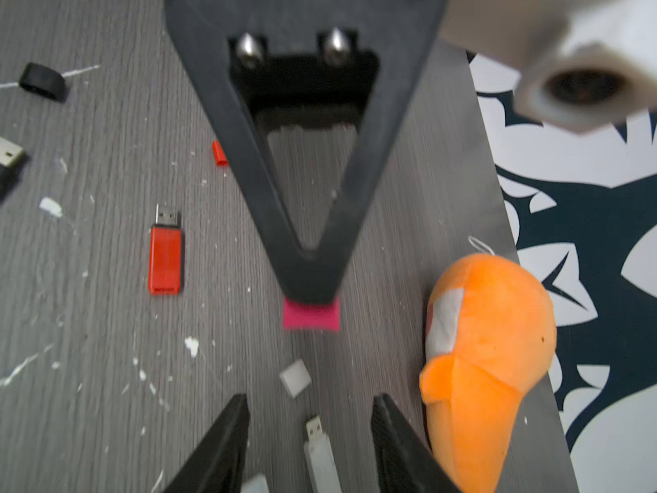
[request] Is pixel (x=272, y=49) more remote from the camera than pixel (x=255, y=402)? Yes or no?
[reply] no
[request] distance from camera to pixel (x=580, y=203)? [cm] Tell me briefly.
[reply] 45.3 cm.
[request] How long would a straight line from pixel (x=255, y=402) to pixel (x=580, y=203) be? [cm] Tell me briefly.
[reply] Around 54.5 cm, point to point.
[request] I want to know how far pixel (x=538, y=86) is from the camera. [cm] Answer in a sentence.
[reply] It's roughly 9.1 cm from the lens.
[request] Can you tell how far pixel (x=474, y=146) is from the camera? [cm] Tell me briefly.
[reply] Looks like 50.8 cm.
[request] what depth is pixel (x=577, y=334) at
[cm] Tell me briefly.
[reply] 43.8 cm.
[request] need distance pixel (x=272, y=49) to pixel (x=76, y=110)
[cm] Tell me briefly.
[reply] Estimated: 17.8 cm.
